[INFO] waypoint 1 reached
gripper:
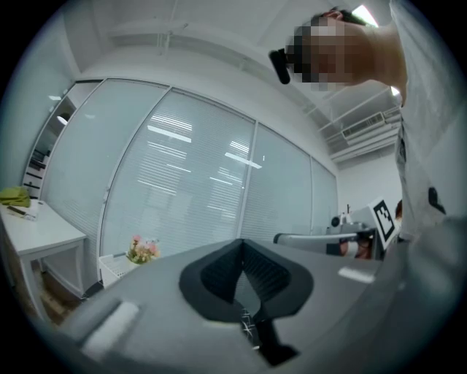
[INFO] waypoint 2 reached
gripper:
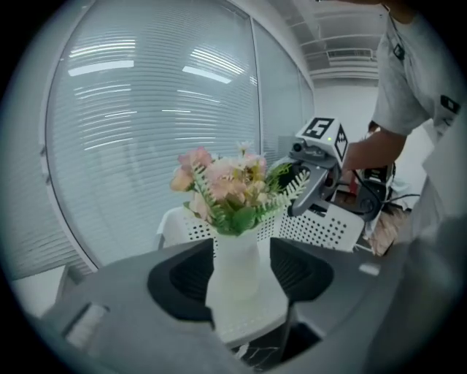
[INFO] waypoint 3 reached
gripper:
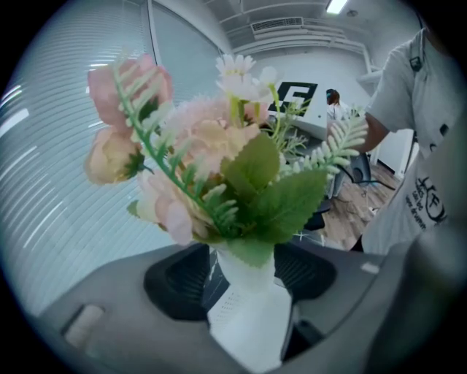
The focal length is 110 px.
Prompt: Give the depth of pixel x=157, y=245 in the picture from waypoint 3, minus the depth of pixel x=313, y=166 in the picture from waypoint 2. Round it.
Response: 0.22 meters

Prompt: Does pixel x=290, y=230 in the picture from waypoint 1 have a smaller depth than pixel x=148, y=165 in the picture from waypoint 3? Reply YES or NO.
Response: NO

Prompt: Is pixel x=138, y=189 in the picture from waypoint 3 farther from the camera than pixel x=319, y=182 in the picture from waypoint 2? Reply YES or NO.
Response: YES

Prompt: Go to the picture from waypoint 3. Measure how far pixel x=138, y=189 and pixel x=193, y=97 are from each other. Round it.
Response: 0.68 meters

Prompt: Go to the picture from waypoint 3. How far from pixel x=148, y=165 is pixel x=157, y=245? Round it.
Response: 0.34 meters

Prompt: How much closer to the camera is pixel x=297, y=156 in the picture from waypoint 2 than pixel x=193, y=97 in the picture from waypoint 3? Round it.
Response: 0.41 meters

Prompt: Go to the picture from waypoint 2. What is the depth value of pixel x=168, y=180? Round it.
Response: 0.44 meters

